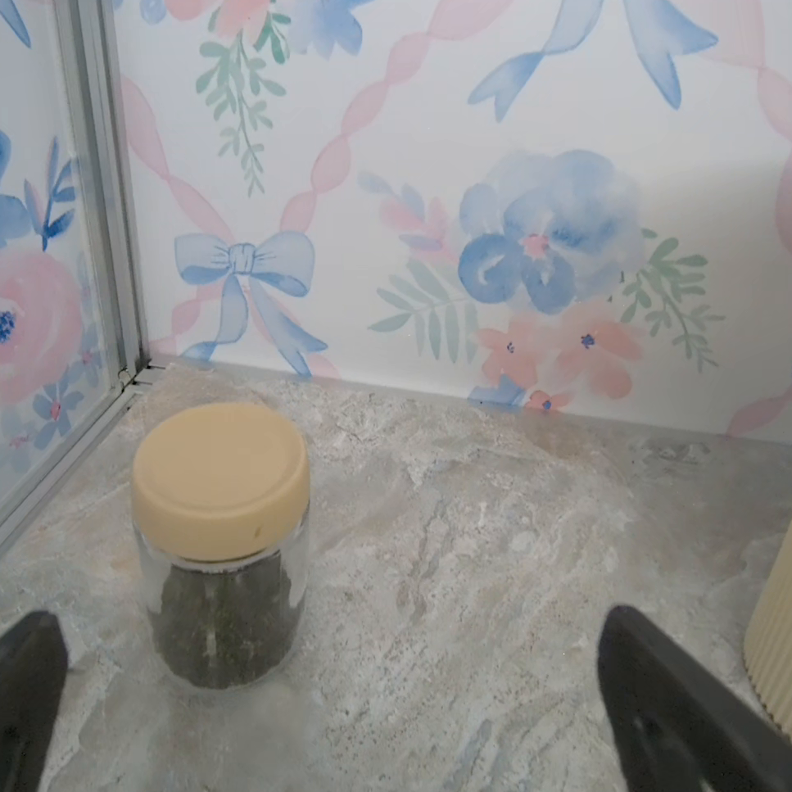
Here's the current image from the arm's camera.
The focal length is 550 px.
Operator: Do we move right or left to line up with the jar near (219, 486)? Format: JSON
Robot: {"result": "left"}
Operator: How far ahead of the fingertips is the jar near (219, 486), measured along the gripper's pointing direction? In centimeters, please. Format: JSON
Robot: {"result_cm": 12.0}
